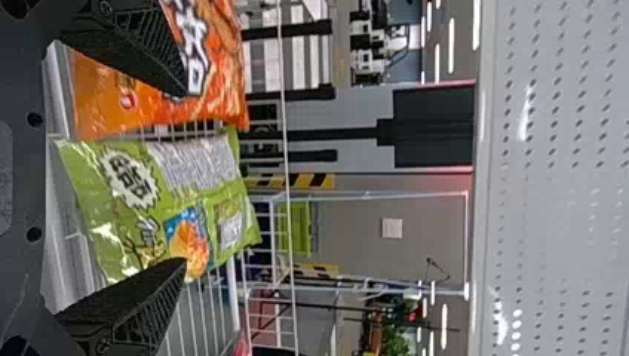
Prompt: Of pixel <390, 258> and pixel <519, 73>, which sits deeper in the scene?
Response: Pixel <390, 258>

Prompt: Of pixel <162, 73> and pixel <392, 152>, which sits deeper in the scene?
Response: Pixel <392, 152>

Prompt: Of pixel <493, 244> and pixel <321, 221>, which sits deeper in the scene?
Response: Pixel <321, 221>

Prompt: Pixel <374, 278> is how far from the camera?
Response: 7.1 ft

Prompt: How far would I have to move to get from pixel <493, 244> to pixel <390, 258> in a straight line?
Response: 5.9 ft

